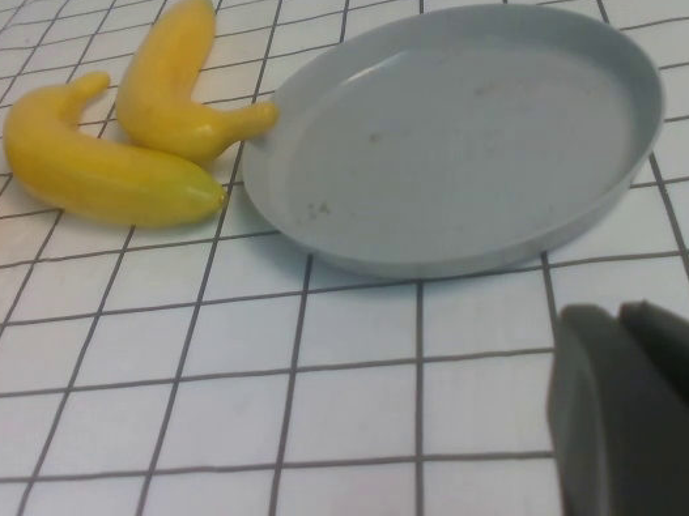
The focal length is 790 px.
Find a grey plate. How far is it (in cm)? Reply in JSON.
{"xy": [460, 139], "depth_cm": 37.6}
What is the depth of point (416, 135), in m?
0.39
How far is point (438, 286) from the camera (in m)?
0.32
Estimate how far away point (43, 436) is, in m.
0.32
